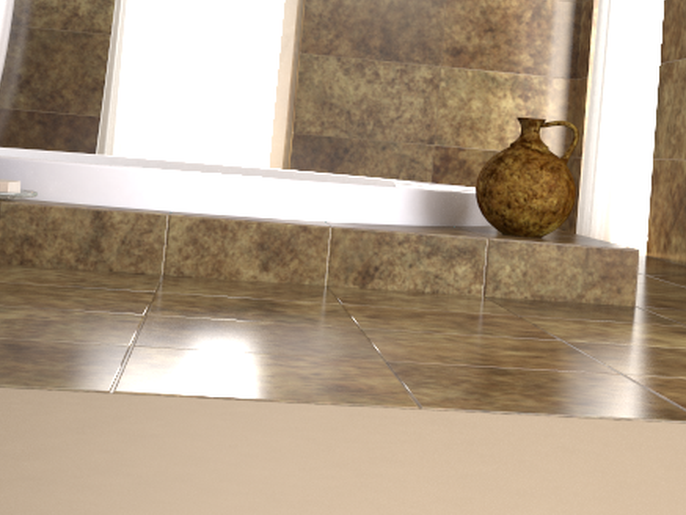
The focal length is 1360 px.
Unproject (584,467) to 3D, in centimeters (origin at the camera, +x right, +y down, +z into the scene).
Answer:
(23, 19, 130)

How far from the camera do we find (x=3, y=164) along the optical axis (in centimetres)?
299

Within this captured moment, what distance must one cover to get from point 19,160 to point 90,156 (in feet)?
5.26

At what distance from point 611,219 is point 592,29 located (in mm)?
1066

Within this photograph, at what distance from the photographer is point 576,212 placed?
236 inches

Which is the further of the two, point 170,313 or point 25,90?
point 25,90

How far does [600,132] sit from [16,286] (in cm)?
350

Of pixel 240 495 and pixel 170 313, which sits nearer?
pixel 240 495

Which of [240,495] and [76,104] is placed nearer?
[240,495]

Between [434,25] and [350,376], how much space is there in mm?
4501

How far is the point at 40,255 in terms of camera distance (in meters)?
2.81

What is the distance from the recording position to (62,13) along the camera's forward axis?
5897 mm

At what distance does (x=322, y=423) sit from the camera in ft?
4.67

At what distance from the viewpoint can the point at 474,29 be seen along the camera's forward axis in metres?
6.06

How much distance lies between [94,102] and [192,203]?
3.13 meters

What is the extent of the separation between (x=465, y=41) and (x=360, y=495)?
5090mm

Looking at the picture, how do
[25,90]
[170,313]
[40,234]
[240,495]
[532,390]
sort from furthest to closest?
[25,90] → [40,234] → [170,313] → [532,390] → [240,495]

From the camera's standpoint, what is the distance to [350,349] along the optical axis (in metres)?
1.95

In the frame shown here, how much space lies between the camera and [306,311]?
2.38m

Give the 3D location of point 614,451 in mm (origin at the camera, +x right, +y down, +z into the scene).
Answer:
(272, 192, 1380)

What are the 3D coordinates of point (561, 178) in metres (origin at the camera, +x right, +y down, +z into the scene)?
(0.49, -0.18, 3.02)

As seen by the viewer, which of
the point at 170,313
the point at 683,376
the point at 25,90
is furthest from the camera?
the point at 25,90

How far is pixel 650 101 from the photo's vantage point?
19.2ft
